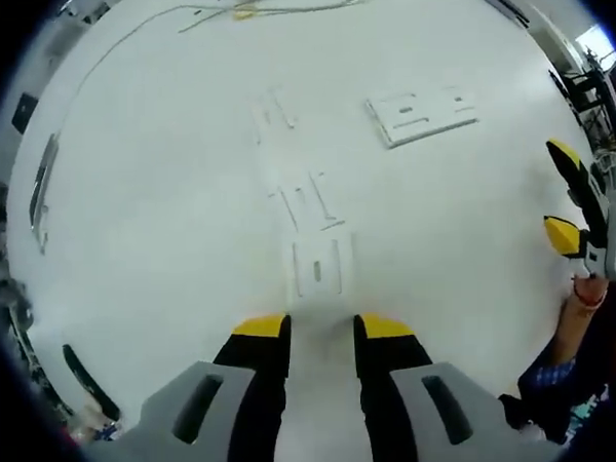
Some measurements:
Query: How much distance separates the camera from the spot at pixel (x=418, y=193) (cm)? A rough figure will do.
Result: ~15 centimeters
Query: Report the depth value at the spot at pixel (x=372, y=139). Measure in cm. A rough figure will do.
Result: ~15 centimeters
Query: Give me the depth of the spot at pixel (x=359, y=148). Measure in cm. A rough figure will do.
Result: ~15 centimeters
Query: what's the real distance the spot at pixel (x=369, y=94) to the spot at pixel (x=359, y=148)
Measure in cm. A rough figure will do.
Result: ~5 centimeters
